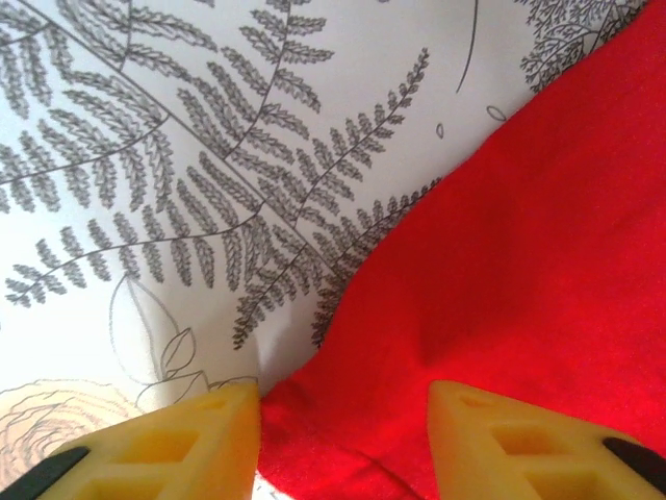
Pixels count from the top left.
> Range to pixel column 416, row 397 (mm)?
101 millimetres
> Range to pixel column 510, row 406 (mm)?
76 millimetres
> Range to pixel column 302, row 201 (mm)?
89 millimetres
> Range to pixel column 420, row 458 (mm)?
106 millimetres
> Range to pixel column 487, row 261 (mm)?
98 millimetres
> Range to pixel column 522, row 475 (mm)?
56 millimetres
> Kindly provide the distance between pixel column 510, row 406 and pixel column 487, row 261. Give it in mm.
35 millimetres
